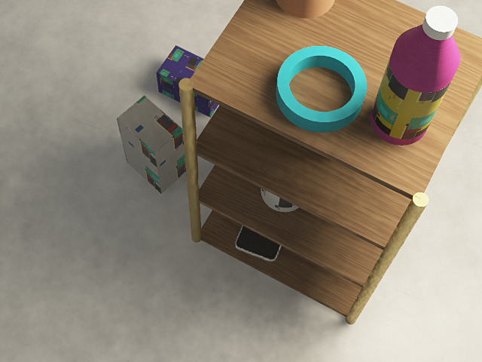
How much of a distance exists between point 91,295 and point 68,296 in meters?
0.039

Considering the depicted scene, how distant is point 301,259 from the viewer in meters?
1.338

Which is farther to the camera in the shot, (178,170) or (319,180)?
(178,170)

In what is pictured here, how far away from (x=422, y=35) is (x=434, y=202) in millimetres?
706

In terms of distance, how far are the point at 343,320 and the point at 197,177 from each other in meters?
0.379

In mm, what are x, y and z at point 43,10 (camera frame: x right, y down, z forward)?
(-398, -342, 1559)

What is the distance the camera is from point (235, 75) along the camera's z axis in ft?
3.006

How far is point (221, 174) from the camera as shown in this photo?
1.222 m

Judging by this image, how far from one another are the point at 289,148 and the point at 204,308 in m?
0.379

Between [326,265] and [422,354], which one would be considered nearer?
[326,265]

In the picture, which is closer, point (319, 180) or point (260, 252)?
point (319, 180)

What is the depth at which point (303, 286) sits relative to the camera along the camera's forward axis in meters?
1.317

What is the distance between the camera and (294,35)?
0.943m

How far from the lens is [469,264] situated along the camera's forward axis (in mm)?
1353

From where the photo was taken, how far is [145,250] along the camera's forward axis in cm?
134.8

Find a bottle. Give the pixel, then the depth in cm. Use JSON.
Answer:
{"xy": [416, 78], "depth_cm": 76.3}

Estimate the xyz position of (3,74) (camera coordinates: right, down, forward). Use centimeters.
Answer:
(-45.8, -20.5, 149.3)

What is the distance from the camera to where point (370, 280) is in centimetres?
110.0
